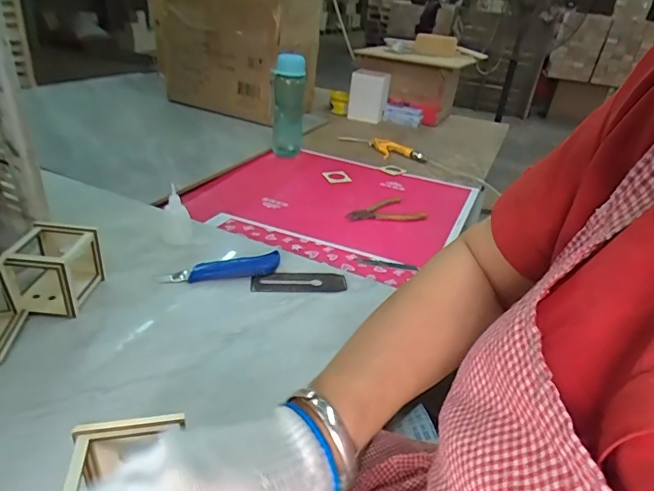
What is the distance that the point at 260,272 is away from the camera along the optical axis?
635mm

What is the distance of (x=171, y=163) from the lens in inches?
38.40

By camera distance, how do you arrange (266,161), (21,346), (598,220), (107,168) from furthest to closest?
(266,161)
(107,168)
(21,346)
(598,220)

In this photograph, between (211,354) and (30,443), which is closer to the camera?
(30,443)

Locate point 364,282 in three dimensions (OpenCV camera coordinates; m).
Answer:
(0.055, 0.054, 0.654)

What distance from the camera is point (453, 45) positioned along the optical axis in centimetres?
155.7

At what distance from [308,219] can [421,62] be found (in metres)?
0.924

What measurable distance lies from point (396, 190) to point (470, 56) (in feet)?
2.738

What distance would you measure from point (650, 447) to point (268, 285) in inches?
20.49

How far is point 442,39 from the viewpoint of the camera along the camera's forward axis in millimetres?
1587

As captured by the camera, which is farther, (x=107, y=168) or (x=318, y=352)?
(x=107, y=168)

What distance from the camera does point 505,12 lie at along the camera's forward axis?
2.175m

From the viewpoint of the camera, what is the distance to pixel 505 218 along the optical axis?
12.40 inches

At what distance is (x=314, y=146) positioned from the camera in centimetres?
123.2

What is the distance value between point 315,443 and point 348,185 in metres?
0.814

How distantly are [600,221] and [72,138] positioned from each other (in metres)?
1.073

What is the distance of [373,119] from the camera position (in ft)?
4.889

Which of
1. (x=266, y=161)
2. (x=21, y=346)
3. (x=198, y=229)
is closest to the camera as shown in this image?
(x=21, y=346)

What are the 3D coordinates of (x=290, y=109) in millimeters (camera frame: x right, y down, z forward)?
(-89, -329, 1085)

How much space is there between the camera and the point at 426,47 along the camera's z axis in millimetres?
1579

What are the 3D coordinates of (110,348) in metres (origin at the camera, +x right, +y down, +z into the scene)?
(-0.236, 0.112, 0.488)

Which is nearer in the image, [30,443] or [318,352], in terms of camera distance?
[30,443]

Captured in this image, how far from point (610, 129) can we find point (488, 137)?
4.448 feet
